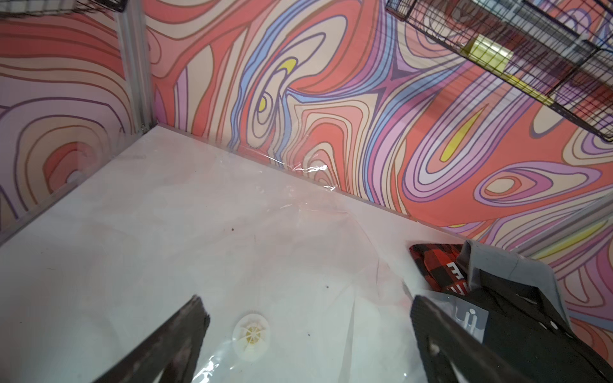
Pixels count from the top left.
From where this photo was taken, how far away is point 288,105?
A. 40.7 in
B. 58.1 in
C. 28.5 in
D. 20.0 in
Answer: D. 20.0 in
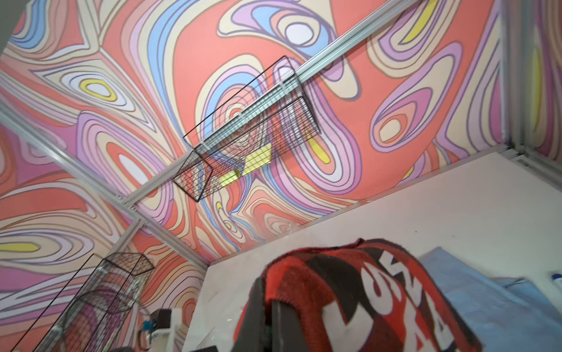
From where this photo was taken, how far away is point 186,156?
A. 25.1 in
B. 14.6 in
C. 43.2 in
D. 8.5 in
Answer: A. 25.1 in
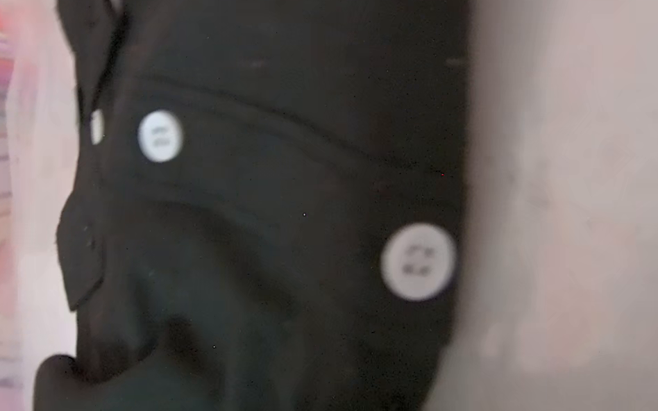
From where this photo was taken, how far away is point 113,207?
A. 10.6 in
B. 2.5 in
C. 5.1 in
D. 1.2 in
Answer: C. 5.1 in
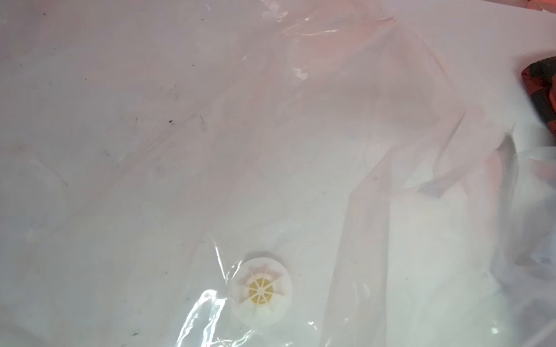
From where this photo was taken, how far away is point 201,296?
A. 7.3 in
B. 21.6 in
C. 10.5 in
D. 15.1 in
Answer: C. 10.5 in
